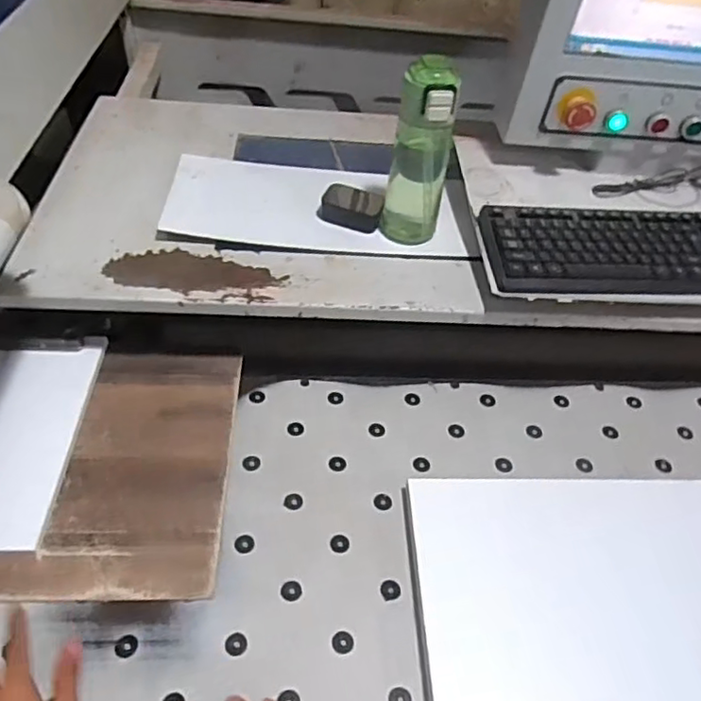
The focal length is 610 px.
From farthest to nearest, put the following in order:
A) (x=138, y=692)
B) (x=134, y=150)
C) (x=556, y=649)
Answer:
(x=134, y=150), (x=556, y=649), (x=138, y=692)

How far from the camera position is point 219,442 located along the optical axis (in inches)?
28.38

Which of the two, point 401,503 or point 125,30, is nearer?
point 401,503

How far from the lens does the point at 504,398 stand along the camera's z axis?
31.73 inches

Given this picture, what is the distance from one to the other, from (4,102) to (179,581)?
1.812 ft

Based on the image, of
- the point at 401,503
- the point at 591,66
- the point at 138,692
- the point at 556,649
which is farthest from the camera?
the point at 591,66

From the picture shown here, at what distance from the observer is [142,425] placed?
72.2 cm

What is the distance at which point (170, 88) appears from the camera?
4.198ft

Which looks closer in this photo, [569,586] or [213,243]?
[569,586]

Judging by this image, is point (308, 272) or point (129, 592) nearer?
point (129, 592)

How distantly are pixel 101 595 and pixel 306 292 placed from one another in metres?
0.388

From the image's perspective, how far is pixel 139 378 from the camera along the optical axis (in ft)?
2.516

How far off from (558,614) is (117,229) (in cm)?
69.0

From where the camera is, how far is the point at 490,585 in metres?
0.640

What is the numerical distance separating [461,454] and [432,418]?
0.062m

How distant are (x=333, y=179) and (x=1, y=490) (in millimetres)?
555

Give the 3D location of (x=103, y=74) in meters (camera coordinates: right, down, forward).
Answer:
(-0.467, -0.522, 1.161)

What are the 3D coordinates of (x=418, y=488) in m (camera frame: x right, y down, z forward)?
(0.075, 0.153, 0.678)

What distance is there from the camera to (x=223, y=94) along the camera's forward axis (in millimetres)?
1321

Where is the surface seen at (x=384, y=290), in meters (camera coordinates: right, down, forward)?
(0.041, -0.074, 0.757)

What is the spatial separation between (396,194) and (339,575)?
46.4 cm

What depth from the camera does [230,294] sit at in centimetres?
72.8

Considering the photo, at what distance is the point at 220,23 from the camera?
1.257m
